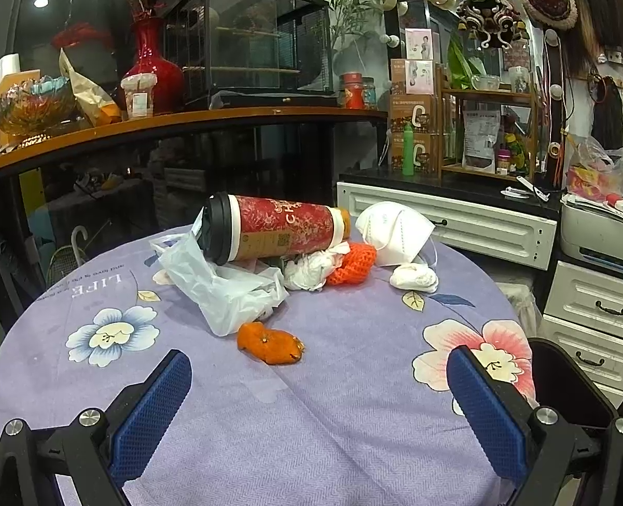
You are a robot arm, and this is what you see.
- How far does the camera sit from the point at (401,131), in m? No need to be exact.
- 1.19 m.
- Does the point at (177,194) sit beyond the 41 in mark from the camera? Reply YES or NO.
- YES.
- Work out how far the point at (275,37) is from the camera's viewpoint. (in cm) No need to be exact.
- 134 cm.
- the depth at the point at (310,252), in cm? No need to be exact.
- 43 cm.
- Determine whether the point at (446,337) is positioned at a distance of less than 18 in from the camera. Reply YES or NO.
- YES.
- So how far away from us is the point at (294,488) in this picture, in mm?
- 173 mm.
